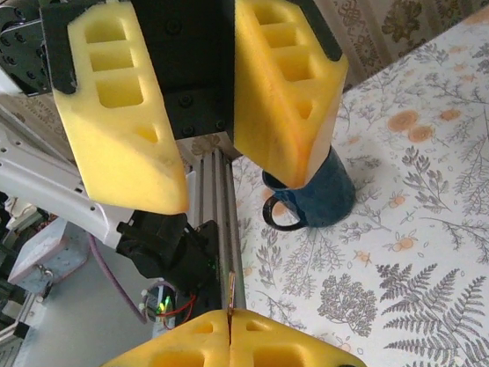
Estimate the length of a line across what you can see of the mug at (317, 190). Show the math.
Physical size ≈ 11.1 cm
Edge pixels: (263, 211), (349, 179)
Apparent size = √((349 − 263)² + (211 − 179)²) = 92 px
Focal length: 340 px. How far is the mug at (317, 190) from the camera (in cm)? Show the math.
Depth = focal length × physical size ÷ apparent size = 340 × 11.1 ÷ 92 = 41.0 cm
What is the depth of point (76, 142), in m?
0.086
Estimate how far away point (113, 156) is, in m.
0.083
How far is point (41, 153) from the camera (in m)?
0.400
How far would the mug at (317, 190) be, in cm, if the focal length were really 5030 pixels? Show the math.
Depth = focal length × physical size ÷ apparent size = 5030 × 11.1 ÷ 92 = 606.9 cm
